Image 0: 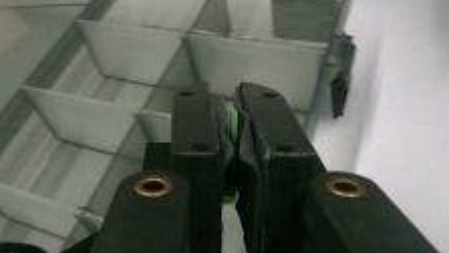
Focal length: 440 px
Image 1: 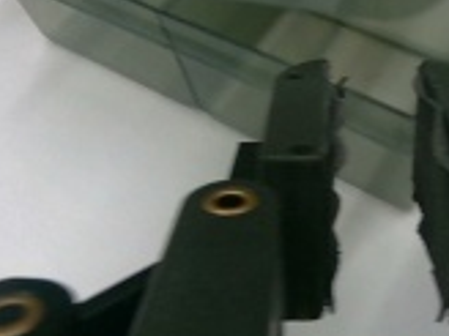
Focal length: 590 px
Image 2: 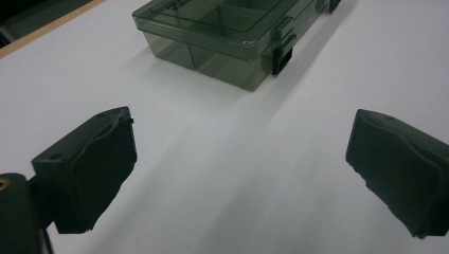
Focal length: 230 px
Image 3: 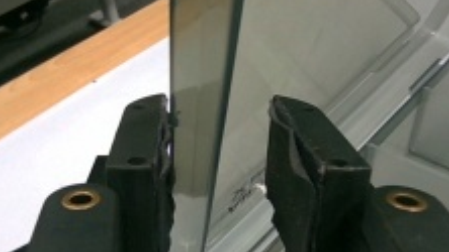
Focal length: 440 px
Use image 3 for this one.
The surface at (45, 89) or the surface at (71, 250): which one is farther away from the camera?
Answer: the surface at (45, 89)
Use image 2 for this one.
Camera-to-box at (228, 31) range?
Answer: 7 inches
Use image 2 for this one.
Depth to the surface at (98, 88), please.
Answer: 9 inches
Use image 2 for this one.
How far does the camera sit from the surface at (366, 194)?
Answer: 5 inches
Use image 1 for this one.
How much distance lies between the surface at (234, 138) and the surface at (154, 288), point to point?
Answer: 4 inches
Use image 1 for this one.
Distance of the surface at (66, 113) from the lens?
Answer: 7 inches
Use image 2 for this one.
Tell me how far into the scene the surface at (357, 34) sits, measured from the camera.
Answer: 8 inches
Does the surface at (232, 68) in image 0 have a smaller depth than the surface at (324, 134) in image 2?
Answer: no
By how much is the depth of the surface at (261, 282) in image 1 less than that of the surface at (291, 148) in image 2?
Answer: 3 inches
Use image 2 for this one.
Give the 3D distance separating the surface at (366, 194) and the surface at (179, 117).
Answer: 5 inches
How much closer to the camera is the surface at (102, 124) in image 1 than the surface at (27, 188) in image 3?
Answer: 3 inches
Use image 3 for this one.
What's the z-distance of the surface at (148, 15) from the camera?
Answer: 18 inches
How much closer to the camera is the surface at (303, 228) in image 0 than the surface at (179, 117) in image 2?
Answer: 4 inches
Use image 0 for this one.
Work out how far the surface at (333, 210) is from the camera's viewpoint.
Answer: 3 inches
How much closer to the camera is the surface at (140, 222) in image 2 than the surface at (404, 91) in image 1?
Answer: 1 inch
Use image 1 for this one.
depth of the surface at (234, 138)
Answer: 6 inches
